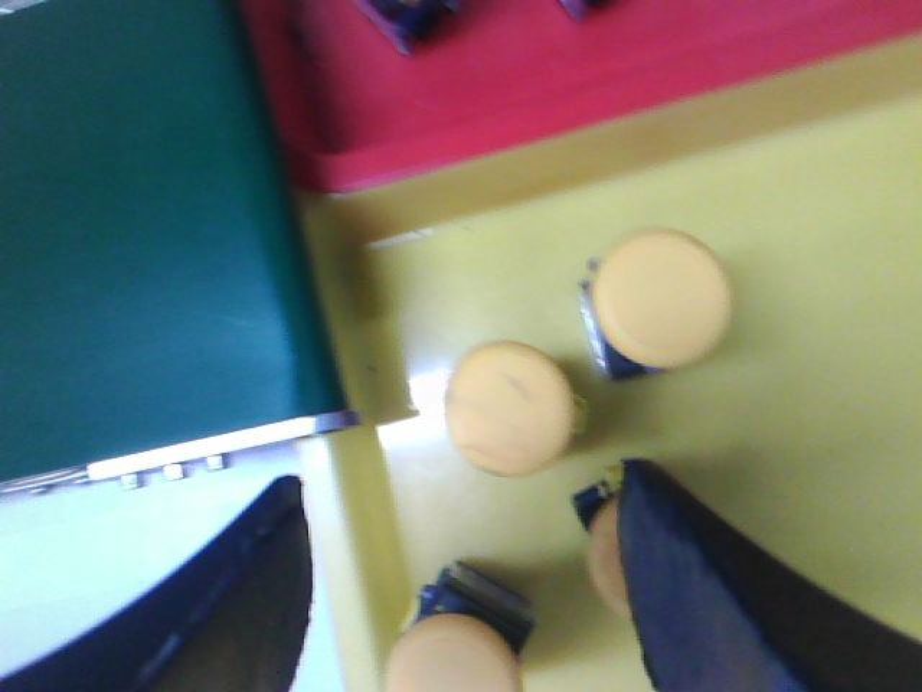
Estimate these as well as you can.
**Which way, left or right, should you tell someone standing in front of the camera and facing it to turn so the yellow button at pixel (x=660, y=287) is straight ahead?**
left

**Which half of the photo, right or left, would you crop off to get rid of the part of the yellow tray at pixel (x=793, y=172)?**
right

